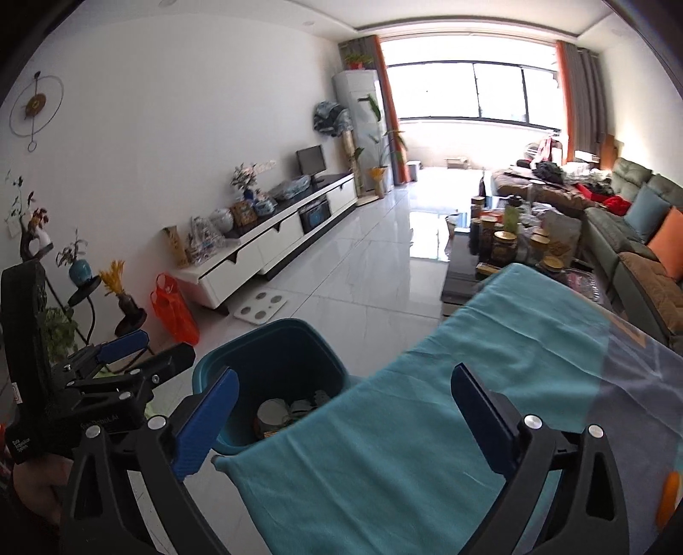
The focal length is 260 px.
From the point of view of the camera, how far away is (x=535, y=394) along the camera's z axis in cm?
17.9

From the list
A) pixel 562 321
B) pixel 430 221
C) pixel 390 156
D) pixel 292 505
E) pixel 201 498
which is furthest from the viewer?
pixel 390 156

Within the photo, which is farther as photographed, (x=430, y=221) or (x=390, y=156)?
(x=390, y=156)

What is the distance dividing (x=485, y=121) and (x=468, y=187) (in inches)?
70.81

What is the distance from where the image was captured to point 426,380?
8.78 inches

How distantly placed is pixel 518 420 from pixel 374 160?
11.314ft

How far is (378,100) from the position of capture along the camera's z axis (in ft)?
8.710

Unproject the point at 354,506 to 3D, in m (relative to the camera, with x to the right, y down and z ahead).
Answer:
(0.008, 0.151, 0.143)

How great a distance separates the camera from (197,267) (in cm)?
145.3

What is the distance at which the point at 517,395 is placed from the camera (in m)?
0.185

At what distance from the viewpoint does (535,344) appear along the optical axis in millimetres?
221

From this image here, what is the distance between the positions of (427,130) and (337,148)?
225.9 centimetres

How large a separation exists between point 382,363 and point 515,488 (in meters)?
1.147

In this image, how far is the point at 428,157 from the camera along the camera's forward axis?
13.921 ft

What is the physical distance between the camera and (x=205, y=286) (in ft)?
4.657

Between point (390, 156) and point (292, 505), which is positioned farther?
point (390, 156)

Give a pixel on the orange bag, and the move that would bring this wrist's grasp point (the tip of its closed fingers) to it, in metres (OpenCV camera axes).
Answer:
[173, 309], offset (-0.990, 0.044, 1.157)

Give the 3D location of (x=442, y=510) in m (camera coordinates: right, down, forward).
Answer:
(0.069, 0.151, 0.128)
